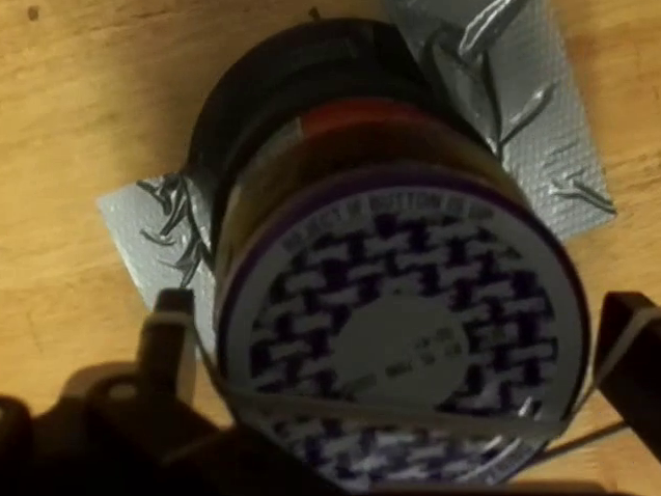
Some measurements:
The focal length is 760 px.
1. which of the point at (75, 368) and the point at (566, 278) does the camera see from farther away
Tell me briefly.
Looks like the point at (75, 368).
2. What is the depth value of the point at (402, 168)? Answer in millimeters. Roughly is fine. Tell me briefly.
Estimated at 128 millimetres.
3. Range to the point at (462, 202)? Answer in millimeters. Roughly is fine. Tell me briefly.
Its depth is about 126 millimetres.
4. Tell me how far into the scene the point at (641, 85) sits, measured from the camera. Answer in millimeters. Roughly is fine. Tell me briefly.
263 millimetres from the camera.
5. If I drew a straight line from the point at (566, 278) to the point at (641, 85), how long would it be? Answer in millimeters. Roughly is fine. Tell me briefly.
approx 157 millimetres
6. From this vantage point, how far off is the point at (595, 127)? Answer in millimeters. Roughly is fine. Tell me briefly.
Roughly 267 millimetres from the viewpoint.
